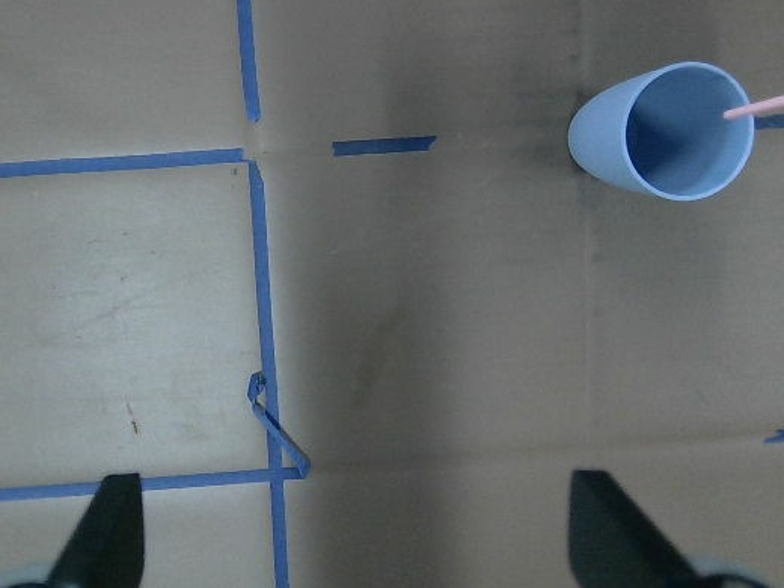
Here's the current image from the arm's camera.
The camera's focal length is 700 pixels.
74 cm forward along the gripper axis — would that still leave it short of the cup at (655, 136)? no
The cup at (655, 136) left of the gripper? no
